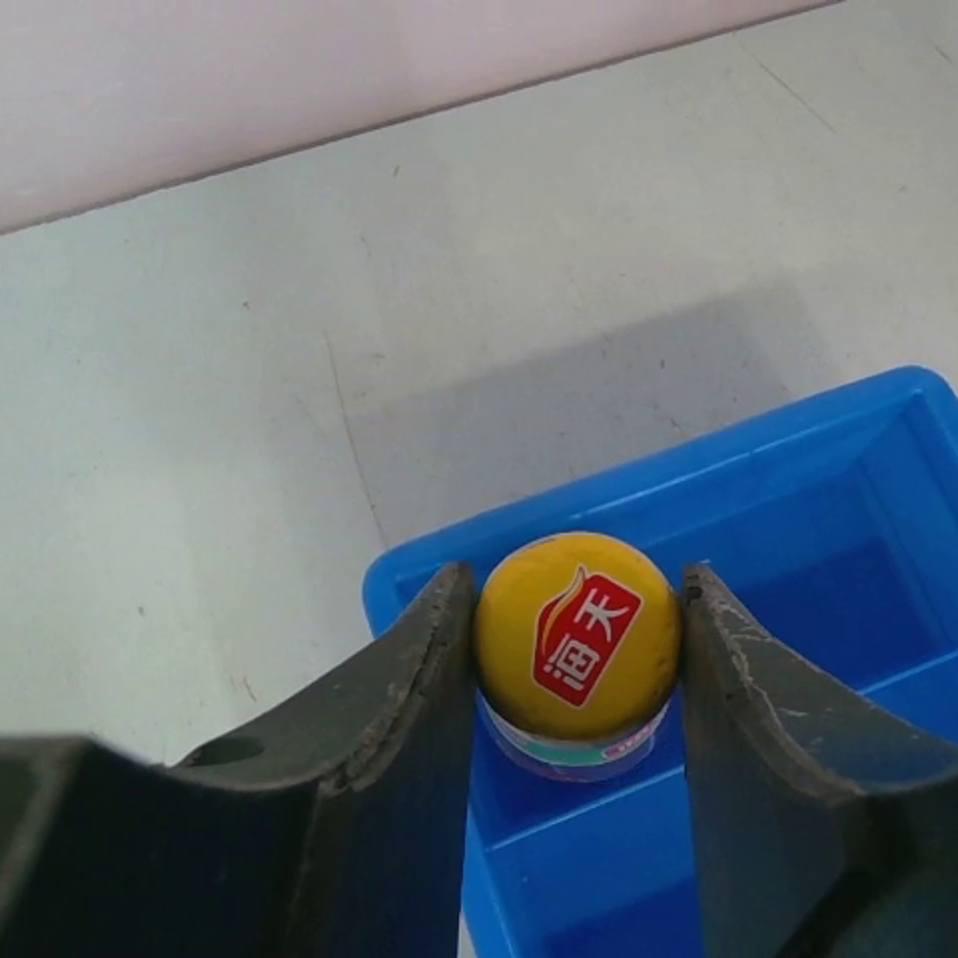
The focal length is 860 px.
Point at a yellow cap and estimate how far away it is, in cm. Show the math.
Position in the image: (577, 613)
Edge pixels: (577, 533), (577, 739)
Size in pixels = 739 - 533 = 206 px
True size: about 3.1 cm
Depth = focal length * true size / size in pixels = 860 * 3.1 / 206 = 12.9 cm
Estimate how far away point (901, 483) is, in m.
0.314
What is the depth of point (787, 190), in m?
0.402
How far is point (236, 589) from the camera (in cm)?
33.7
